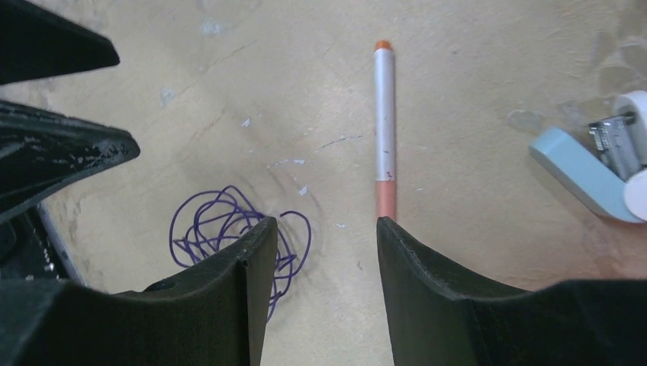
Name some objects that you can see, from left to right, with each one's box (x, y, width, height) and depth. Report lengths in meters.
1. purple string: [169, 185, 143, 136]; 0.272 m
2. white and orange stick: [374, 40, 22, 180]; 0.214 m
3. light blue plastic object: [529, 127, 116, 96]; 0.166 m

